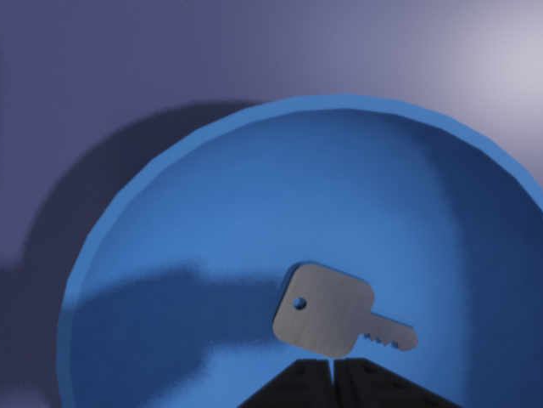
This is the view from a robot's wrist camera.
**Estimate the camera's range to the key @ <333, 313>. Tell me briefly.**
Estimated at 15.1 cm.

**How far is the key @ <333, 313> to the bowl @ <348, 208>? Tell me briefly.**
Straight line: 3.1 cm.

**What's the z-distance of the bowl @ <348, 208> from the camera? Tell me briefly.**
About 14.8 cm.

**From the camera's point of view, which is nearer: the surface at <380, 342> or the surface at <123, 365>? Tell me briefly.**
The surface at <123, 365>, I think.

